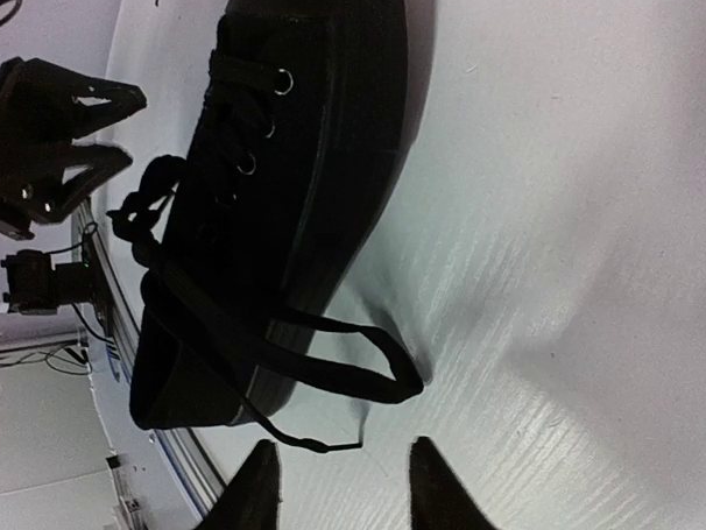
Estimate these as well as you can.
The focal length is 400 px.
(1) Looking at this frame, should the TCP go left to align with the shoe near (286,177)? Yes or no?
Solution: yes
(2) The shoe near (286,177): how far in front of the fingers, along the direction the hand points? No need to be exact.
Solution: 6 cm
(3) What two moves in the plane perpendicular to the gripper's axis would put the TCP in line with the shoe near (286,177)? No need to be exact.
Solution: left by 2 cm / up by 5 cm
